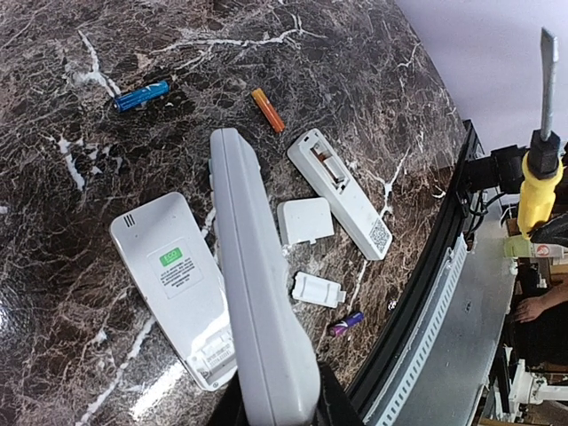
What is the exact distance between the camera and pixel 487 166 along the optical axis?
478 millimetres

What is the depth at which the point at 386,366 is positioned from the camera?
1.048 feet

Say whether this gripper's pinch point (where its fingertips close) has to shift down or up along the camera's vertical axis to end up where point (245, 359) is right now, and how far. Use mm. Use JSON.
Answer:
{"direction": "up", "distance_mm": 19}

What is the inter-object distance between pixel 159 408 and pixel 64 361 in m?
0.074

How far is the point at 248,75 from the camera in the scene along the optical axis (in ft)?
0.851

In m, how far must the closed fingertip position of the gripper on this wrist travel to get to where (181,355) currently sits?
0.115

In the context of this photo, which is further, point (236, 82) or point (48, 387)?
point (236, 82)

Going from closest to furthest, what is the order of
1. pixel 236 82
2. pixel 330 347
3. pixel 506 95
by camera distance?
pixel 236 82
pixel 330 347
pixel 506 95

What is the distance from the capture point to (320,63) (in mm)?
322

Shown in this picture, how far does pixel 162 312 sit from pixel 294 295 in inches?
4.62

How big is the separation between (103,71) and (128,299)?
0.165 metres

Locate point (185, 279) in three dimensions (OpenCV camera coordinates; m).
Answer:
(-0.059, 0.042, 0.187)

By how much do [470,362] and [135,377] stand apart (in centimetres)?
60.9

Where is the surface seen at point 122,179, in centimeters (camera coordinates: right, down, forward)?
(-10.4, -2.3, 18.7)

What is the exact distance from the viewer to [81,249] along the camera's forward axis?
166 millimetres

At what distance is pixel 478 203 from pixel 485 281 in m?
0.173

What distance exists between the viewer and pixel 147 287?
0.566 ft

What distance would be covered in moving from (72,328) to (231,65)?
0.244 m

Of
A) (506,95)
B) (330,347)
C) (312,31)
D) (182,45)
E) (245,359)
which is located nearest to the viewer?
(245,359)

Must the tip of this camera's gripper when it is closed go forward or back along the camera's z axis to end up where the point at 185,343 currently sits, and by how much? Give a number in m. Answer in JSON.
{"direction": "forward", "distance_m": 0.089}

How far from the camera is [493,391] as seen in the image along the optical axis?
606mm

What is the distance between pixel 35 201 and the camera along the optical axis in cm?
15.1

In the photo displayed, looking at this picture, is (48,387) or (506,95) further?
(506,95)

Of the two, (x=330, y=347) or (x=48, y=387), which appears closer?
(x=48, y=387)

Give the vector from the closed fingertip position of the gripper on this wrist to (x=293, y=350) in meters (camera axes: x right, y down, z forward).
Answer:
(0.002, -0.021, -0.023)

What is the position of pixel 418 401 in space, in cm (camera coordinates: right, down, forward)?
(20.7, 27.3, 35.3)

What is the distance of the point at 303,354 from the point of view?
7.3 cm
